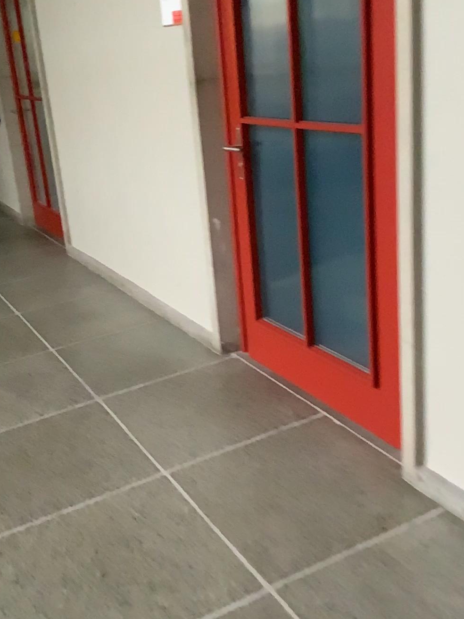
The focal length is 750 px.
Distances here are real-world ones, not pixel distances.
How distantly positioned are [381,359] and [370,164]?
665 mm

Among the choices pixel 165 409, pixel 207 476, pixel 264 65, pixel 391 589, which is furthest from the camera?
pixel 264 65

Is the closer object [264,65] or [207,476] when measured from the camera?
[207,476]

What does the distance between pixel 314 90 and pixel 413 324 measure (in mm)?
2147

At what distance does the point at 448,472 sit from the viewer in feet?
7.73

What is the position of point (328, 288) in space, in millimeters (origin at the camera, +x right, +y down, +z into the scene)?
(411, -89, 3230)

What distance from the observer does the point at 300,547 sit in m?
2.24

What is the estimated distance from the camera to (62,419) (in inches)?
120

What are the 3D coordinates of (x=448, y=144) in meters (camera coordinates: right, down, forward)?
(0.58, -0.44, 2.01)

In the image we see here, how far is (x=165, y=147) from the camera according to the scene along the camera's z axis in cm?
358

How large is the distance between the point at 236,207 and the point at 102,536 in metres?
1.53

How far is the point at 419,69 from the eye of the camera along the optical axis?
203cm

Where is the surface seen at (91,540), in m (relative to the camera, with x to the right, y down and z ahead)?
(-0.43, 0.70, 2.33)

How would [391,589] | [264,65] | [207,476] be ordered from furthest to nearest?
[264,65] → [207,476] → [391,589]

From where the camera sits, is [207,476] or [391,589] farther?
[207,476]

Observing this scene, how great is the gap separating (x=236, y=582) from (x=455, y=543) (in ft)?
2.09

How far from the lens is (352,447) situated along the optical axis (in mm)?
2694

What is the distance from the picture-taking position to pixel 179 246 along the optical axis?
3.71 metres

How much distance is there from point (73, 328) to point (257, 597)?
2.26 meters

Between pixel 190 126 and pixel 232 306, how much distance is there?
0.84 meters

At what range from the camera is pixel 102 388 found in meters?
3.29

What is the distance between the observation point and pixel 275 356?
3.24 metres
